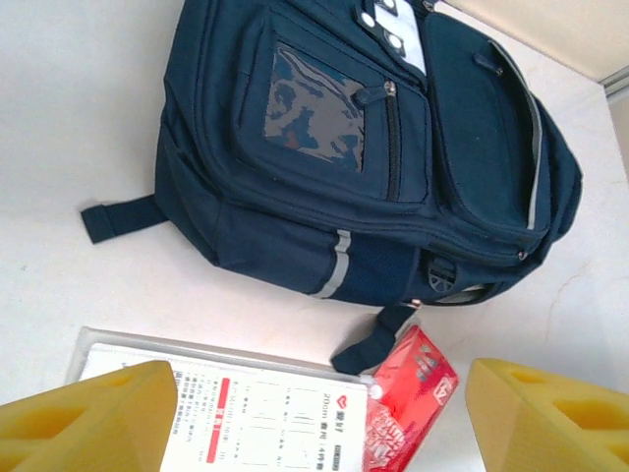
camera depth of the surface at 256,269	27.2 cm
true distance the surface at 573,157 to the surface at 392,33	26.0 cm
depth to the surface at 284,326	31.8 cm
